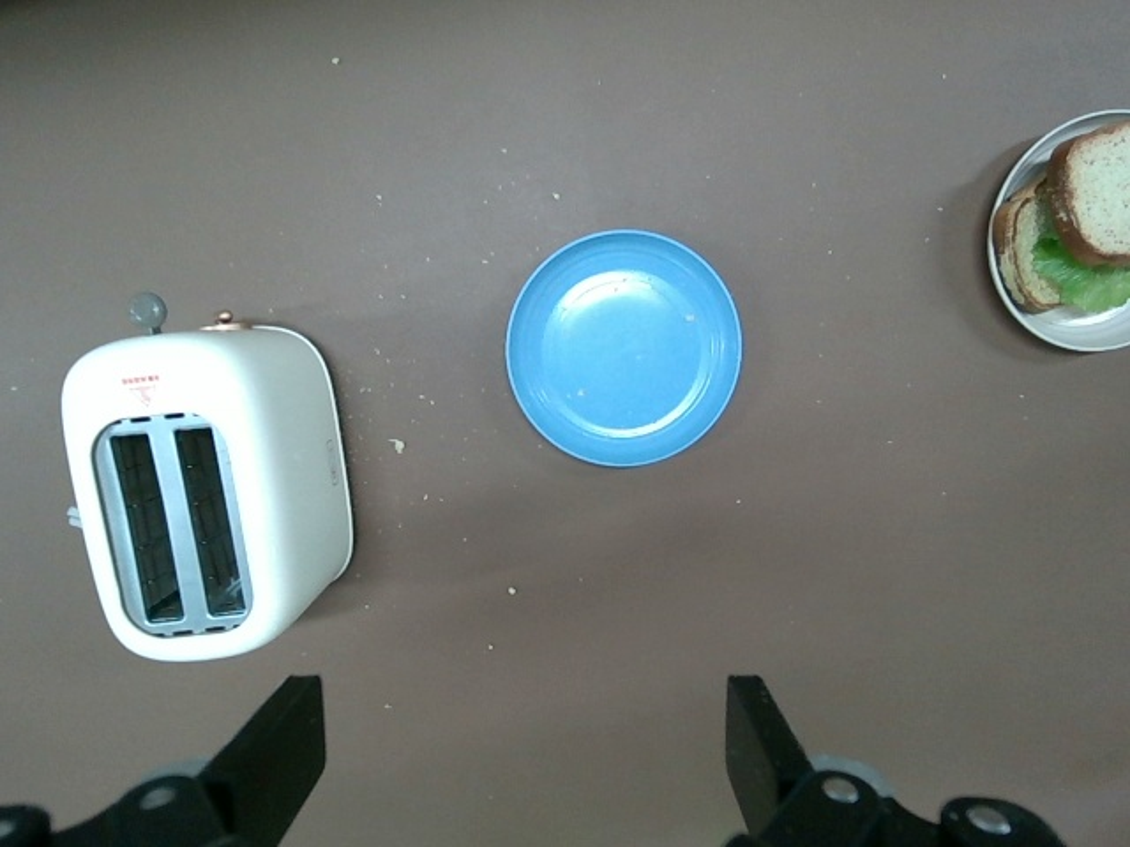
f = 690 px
Input: the blue plate, width
(in millimeters) A rough figure will do. Tell me briefly.
Output: roughly 198 mm
Input: Set the gripper width for the toaster: how wide is it, in millimeters? A rough figure will do. Tell me briefly.
Output: About 191 mm across.
Input: distance camera the toaster
(in millimeters) A rough figure will do. Tell me briefly.
Output: The toaster sits about 460 mm away.
Input: how far away is the bread slice at <1088, 168> from the camera in this shot
(in millimeters) A rough figure will do. Tell me briefly.
Output: That's 514 mm.
